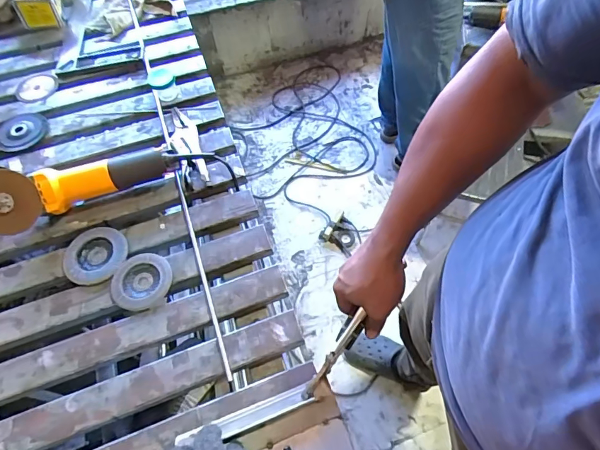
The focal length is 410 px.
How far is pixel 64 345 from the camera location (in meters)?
0.592

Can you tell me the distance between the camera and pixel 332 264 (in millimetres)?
1546

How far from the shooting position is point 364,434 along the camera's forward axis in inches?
50.54

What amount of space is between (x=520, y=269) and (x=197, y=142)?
0.606 m

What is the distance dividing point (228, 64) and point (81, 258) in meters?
1.550

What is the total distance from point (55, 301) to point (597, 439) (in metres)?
0.661

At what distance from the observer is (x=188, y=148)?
2.431ft

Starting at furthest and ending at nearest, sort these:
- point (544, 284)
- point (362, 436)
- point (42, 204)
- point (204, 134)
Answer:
point (362, 436)
point (204, 134)
point (42, 204)
point (544, 284)

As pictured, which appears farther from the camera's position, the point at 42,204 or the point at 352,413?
the point at 352,413

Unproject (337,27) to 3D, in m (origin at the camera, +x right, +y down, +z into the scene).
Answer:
(0.186, -0.965, 1.936)

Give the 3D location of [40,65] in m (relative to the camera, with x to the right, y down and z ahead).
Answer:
(-0.547, -0.340, 0.881)

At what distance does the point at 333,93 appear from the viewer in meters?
1.939

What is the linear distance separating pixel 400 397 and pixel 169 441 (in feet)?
3.147

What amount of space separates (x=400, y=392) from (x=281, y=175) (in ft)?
3.127

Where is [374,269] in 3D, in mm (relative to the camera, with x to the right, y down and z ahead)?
(90, 53, 489)

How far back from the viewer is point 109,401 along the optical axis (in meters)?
0.557

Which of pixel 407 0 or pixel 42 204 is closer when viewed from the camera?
pixel 42 204

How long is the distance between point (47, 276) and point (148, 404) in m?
0.255

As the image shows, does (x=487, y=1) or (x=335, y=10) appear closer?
(x=487, y=1)

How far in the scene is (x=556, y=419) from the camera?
0.901 feet

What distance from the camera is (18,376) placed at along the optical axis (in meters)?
0.579

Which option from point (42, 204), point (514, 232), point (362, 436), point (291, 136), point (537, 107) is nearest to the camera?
point (514, 232)

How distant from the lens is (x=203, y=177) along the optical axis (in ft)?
2.351
